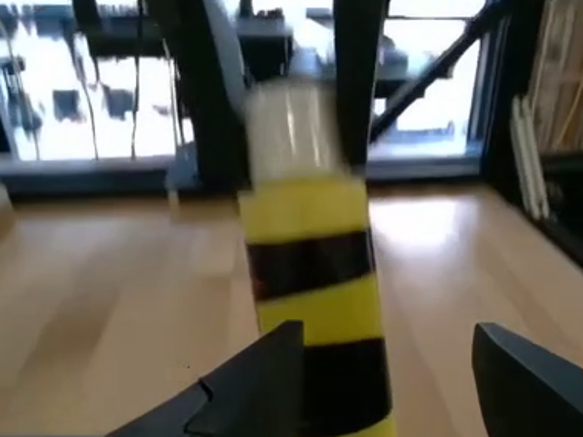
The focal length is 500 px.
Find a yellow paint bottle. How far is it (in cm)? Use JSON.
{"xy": [303, 205], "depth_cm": 11.6}
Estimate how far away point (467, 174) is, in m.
0.659
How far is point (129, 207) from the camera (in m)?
0.583
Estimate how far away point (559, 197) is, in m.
0.679
